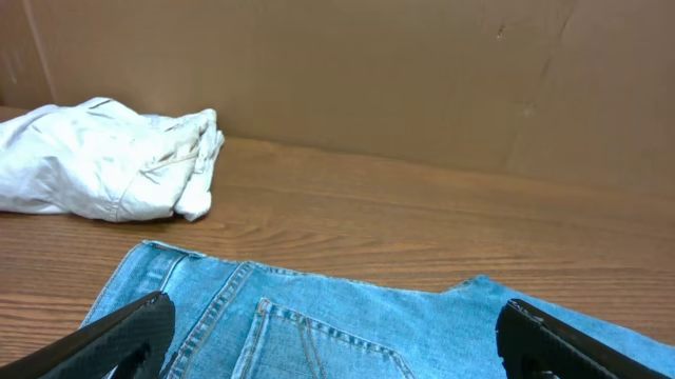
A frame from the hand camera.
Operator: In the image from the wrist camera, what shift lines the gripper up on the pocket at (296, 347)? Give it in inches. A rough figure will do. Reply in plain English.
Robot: Aligning the claw with the pocket at (296, 347) in the gripper frame takes 1 in to the left and 6 in down.
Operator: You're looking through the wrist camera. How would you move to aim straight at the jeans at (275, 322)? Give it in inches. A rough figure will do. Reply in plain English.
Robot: In the wrist camera view, aligning the jaws with the jeans takes a move of 2 in to the left and 6 in down.
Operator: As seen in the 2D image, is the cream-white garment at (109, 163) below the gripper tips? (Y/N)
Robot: N.
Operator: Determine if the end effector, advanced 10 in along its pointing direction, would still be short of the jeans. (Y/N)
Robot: N
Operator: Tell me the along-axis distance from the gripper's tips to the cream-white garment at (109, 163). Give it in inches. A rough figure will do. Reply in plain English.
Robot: Along where the gripper points, the separation between its tips and the cream-white garment is 11 in.
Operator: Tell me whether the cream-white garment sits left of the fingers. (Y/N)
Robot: Y
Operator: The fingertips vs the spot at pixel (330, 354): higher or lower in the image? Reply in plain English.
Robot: The fingertips are higher in the image.
